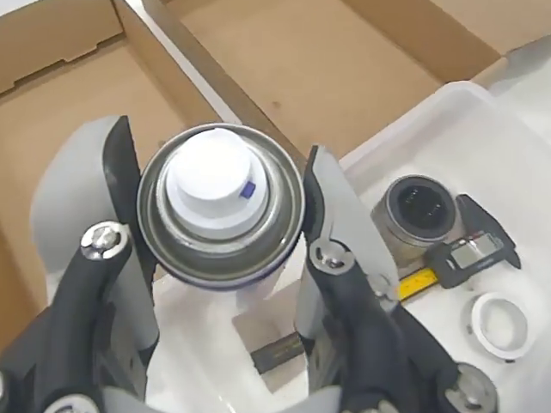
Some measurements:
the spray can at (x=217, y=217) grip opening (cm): 4.6
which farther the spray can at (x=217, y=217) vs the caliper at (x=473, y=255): caliper
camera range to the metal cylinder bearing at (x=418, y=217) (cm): 29.8
